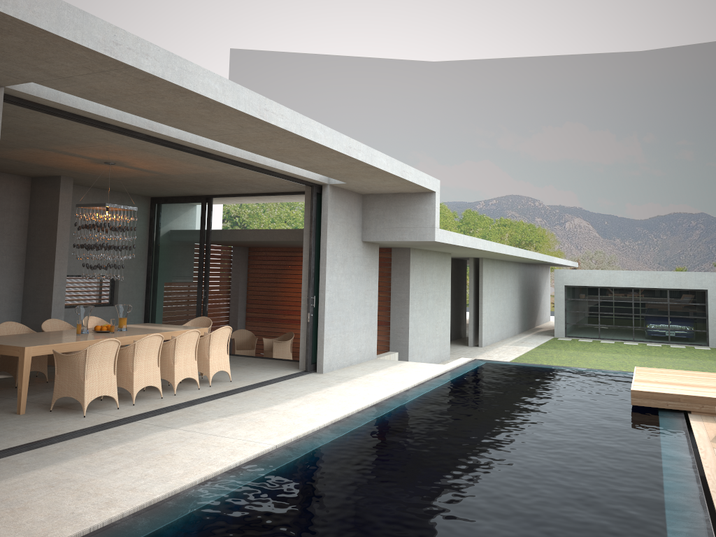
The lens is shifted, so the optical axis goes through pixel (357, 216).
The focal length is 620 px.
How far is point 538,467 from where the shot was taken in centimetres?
567

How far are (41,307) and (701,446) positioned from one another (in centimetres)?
992

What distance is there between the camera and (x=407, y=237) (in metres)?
11.7

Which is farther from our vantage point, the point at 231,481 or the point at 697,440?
the point at 697,440

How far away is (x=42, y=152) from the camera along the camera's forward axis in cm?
852

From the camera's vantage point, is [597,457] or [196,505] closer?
[196,505]

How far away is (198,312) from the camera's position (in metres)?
12.7

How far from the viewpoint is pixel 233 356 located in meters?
12.1

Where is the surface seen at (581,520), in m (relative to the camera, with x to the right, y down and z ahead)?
(1.61, 2.19, 4.45)

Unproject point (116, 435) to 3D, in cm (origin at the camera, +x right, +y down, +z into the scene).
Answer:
(-249, 226, 638)

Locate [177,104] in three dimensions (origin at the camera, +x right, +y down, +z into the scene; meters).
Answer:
(-1.70, -1.06, 5.83)

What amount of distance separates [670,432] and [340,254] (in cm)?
595

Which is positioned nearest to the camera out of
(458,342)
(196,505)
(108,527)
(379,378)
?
(108,527)

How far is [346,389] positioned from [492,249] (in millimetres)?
7506

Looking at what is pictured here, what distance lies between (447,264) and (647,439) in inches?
411

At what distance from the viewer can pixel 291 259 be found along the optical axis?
1624 centimetres

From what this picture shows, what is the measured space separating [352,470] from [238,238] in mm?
8435

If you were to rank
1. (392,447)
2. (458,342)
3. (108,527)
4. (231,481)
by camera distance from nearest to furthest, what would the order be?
(108,527)
(231,481)
(392,447)
(458,342)

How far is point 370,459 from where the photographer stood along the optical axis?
19.0 feet

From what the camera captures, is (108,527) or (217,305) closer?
(108,527)

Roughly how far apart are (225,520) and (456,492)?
6.04ft

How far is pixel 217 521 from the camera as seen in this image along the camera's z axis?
4.28m

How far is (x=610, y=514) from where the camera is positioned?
4.59m
